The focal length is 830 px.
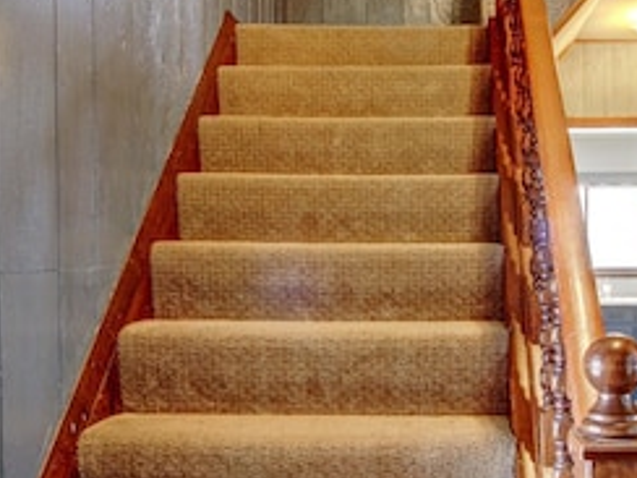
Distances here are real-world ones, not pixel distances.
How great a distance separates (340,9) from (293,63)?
1.21 meters

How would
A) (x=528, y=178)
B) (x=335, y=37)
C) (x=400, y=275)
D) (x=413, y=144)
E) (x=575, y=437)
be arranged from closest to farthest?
1. (x=575, y=437)
2. (x=528, y=178)
3. (x=400, y=275)
4. (x=413, y=144)
5. (x=335, y=37)

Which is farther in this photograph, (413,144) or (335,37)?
(335,37)

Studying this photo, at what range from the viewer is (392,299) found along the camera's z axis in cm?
213

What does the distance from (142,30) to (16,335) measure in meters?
0.94

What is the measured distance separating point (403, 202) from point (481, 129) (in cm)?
40

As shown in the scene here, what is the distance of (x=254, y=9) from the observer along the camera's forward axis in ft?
11.5

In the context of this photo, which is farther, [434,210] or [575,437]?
[434,210]

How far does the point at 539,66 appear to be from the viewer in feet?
5.29

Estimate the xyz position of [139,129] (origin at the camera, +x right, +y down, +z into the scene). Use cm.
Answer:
(-44, -27, 223)

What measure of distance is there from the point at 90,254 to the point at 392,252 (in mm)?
715

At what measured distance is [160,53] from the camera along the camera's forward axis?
7.81 feet

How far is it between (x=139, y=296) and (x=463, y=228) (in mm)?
869

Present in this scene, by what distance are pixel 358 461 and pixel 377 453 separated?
1.6 inches

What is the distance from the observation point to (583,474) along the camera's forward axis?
3.19 ft

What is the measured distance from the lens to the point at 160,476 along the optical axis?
1782mm

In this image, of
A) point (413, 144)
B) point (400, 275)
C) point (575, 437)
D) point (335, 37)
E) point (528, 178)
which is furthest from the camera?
point (335, 37)

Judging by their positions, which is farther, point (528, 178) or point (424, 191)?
point (424, 191)

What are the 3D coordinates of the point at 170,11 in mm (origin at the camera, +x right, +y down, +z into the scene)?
(-394, -633, 2460)

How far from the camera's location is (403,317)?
6.95 feet

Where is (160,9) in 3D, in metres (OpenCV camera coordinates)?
(-0.41, -0.62, 2.37)

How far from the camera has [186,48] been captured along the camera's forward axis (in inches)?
103

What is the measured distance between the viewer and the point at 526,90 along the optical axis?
1.90m
